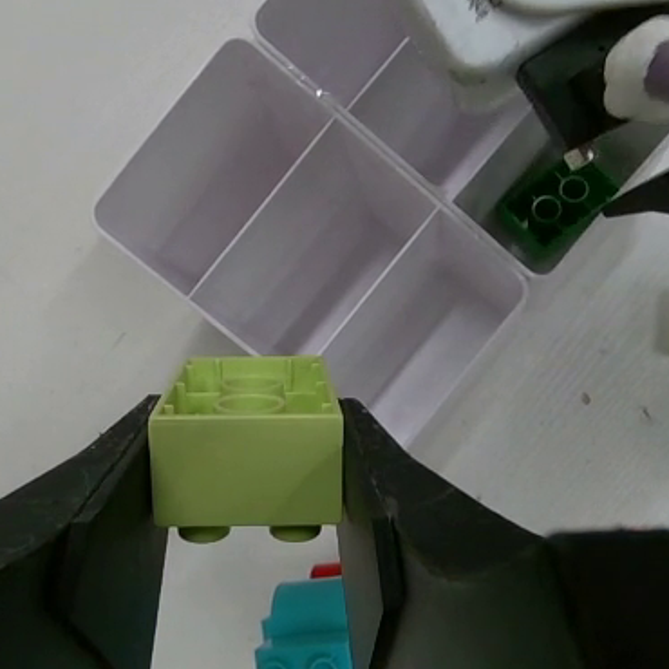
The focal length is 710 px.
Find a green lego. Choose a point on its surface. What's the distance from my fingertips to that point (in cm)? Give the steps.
Where the fingertips would meet: pixel (250, 412), depth ~ 14.9 cm
Green lego: pixel (246, 429), depth ~ 11.4 cm
Ahead = object depth - fingertip depth = 11.4 - 14.9 = -3.5 cm
Right of the fingertips ~ 0.1 cm
Down from the fingertips ~ -0.1 cm
Distance = sqrt(ahead**2 + right**2 + down**2) = sqrt((-3.5)**2 + 0.1**2 + (-0.1)**2) = 3.5 cm
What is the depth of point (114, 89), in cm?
44.7
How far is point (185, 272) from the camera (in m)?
0.350
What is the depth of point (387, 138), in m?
0.323
